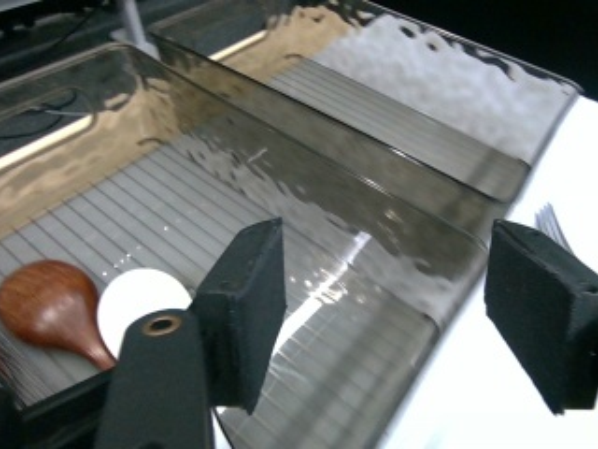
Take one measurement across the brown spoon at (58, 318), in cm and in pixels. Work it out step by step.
Real size: about 4.2 cm
Opposite edges: (48, 347), (77, 268)
Apparent size = sqrt((77 - 48)^2 + (347 - 268)^2) = 84 px
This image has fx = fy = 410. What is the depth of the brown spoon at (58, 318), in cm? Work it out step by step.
Depth = focal length * real size / apparent size = 410 * 4.2 / 84 = 20.5 cm
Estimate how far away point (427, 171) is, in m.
0.206
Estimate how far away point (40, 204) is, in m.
0.256
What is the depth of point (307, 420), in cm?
19.7
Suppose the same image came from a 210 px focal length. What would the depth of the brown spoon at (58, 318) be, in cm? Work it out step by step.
Depth = focal length * real size / apparent size = 210 * 4.2 / 84 = 10.5 cm
